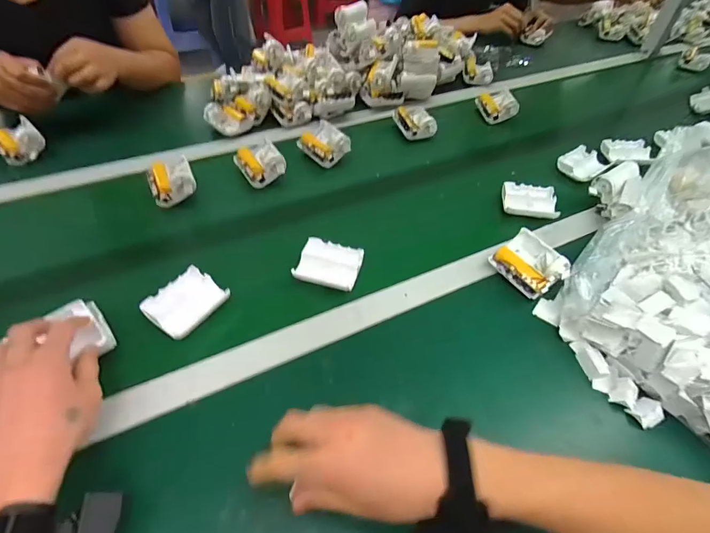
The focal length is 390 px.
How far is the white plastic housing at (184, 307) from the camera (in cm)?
47.2
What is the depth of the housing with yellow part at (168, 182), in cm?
61.9
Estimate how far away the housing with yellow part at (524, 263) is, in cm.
52.0
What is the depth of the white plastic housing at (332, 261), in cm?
52.3
